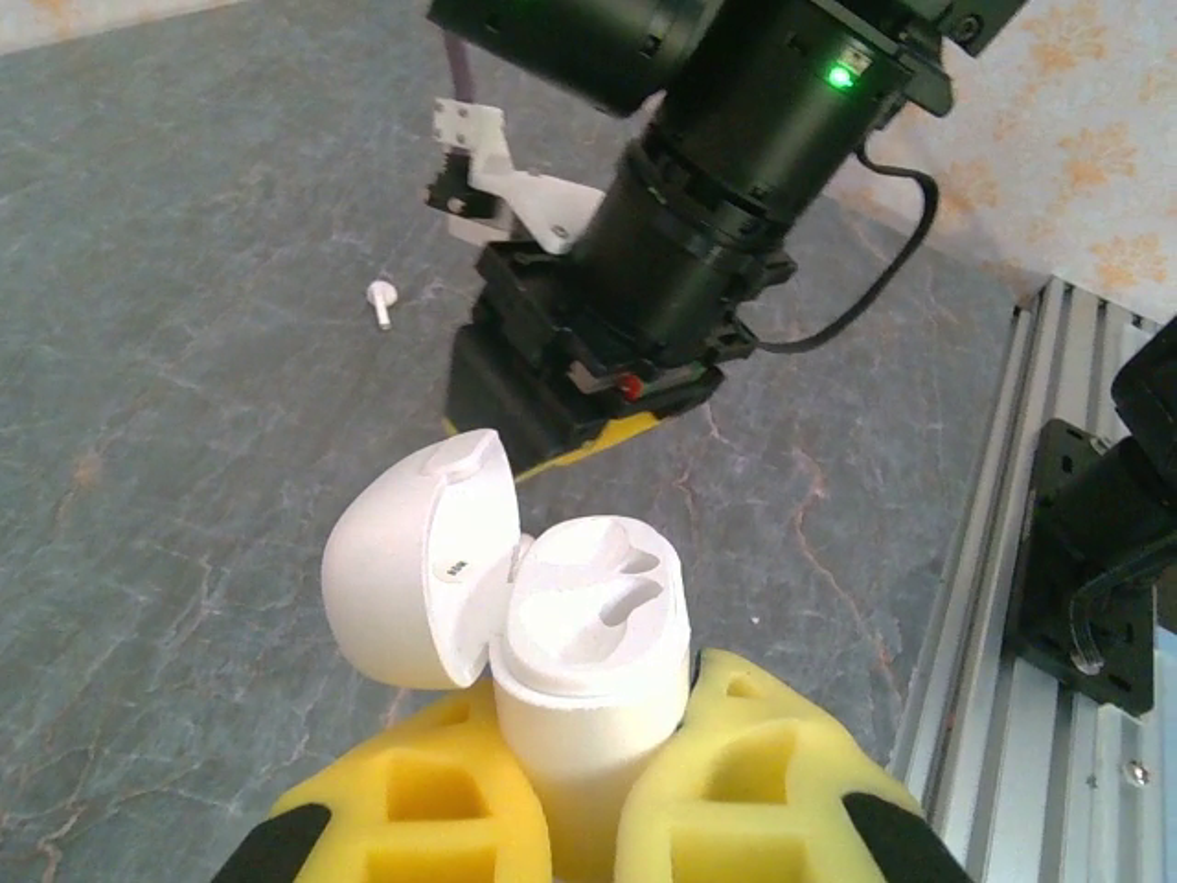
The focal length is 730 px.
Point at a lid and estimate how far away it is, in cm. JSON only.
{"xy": [418, 556], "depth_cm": 7.0}
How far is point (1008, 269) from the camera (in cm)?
64.3
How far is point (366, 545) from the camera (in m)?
0.073
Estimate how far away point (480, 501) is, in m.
0.095
